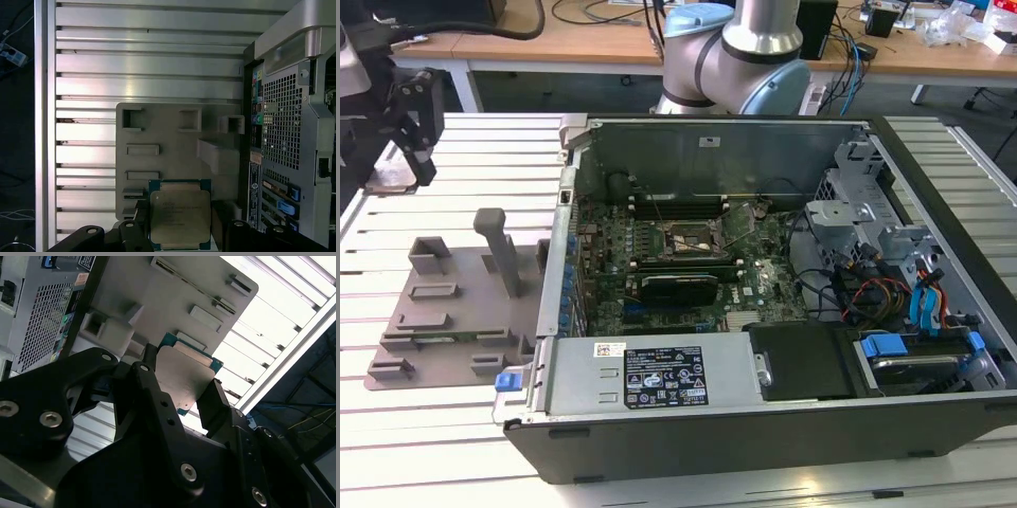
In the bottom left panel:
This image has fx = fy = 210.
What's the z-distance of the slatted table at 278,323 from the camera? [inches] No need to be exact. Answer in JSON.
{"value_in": 14}
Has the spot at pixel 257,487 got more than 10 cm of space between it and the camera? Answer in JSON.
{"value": false}
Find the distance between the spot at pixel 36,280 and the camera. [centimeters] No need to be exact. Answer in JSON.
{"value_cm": 18}
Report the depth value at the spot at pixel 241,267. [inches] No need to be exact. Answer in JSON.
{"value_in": 12}
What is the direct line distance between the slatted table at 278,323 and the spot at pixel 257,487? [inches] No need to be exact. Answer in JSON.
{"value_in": 14}
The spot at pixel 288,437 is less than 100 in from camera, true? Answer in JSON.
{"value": true}
